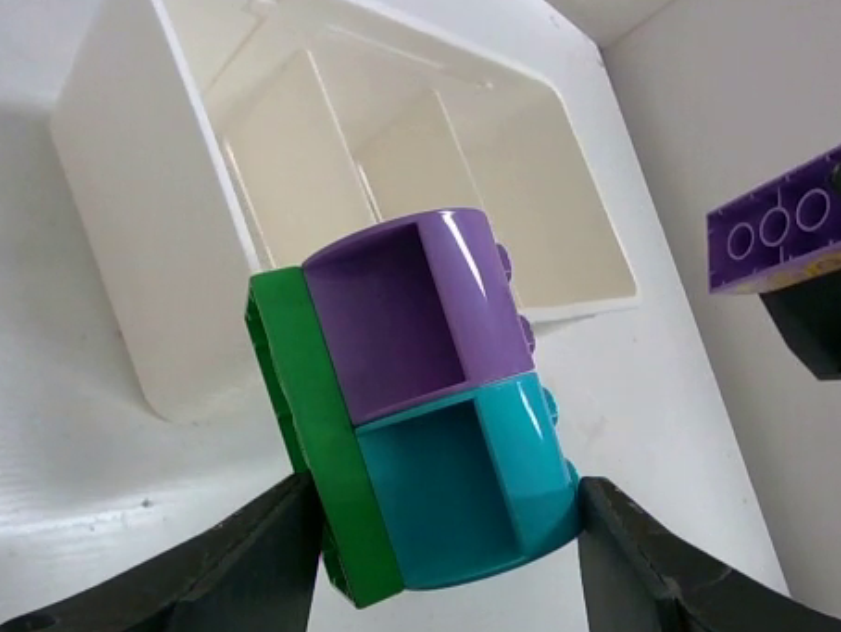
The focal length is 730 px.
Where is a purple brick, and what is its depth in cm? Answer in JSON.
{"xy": [788, 234], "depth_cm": 23.4}
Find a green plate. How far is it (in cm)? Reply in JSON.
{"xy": [282, 317], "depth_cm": 13.0}
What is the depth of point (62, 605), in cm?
8.2
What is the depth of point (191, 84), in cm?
20.0
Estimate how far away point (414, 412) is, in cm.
12.7
